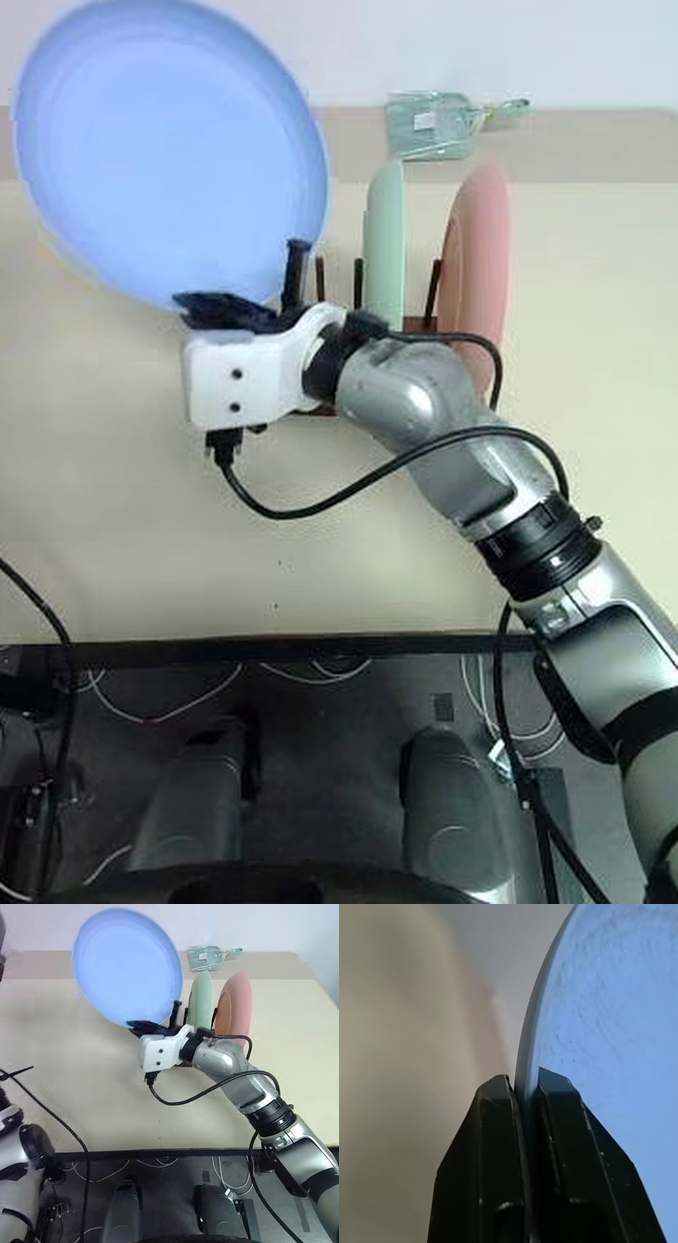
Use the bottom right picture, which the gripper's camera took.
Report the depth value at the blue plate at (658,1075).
14.3 cm
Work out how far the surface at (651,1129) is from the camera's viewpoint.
13.7 cm
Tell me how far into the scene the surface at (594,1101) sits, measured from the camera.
12.4 cm
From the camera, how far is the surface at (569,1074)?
11.8 cm
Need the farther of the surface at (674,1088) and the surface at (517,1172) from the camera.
The surface at (674,1088)
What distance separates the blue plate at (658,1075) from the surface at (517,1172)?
9.5 cm
